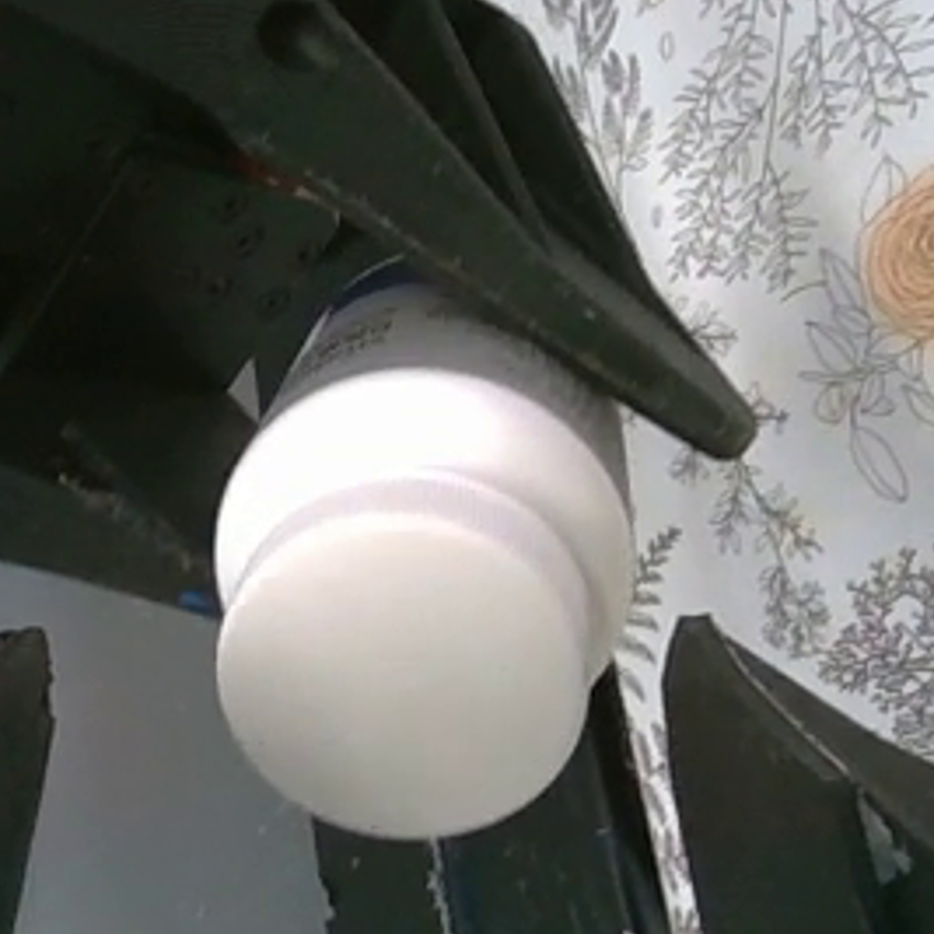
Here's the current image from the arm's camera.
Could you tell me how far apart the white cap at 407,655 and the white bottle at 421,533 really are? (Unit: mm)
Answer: The Euclidean distance from the white cap at 407,655 to the white bottle at 421,533 measures 13 mm.
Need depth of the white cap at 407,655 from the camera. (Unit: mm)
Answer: From the lens, the white cap at 407,655 is about 140 mm away.
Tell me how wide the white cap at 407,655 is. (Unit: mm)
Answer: The width of the white cap at 407,655 is 40 mm.
